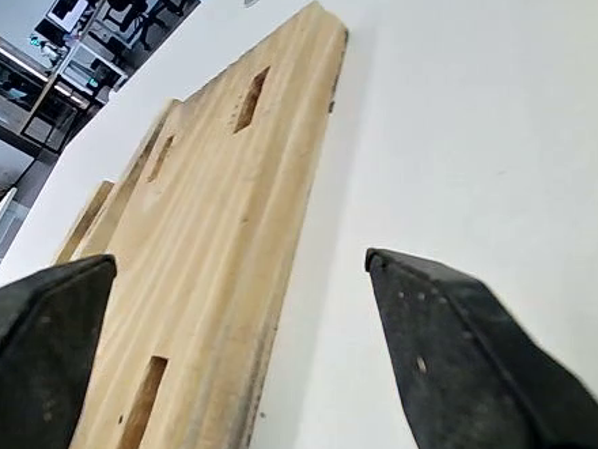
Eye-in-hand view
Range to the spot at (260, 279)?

15.5 cm

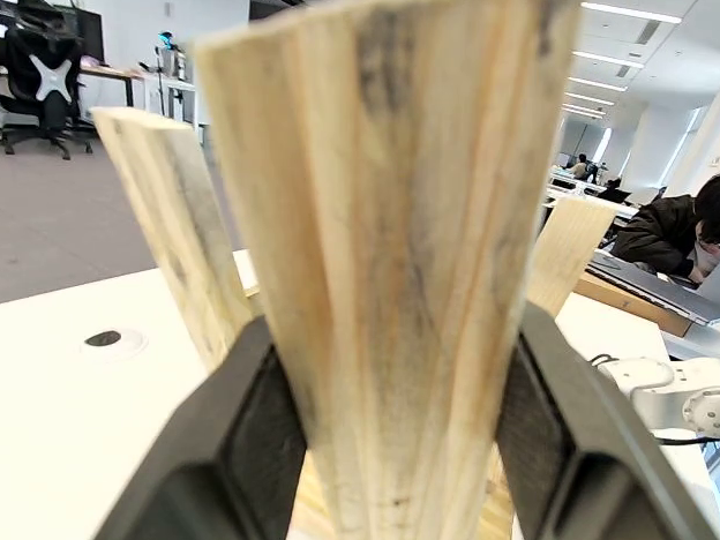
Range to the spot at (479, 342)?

6.1 cm

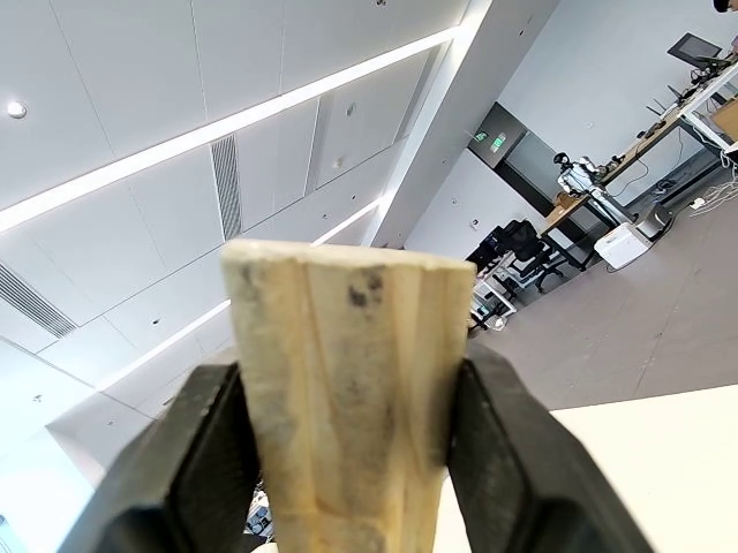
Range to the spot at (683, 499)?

34.9 cm

